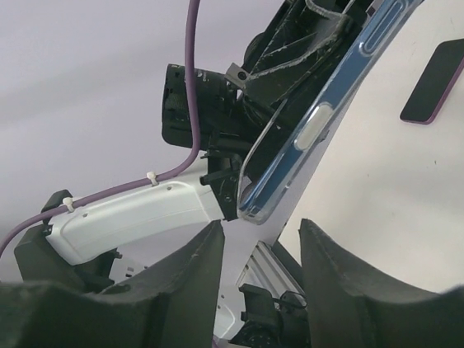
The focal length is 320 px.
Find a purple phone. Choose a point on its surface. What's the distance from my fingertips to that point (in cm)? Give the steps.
Where the fingertips would meet: at (261, 227), depth ≈ 14.9 cm
Purple phone: at (449, 58), depth ≈ 51.1 cm
Forward = object depth - fingertip depth = 51.1 - 14.9 = 36.2 cm
Right of the fingertips ≈ 29.8 cm
Down from the fingertips ≈ -22.7 cm
Distance = √(forward² + right² + down²) = √(36.2² + 29.8² + (-22.7)²) = 52.1 cm
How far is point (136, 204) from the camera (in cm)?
32.6
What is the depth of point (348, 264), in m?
0.092
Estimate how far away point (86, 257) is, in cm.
34.8
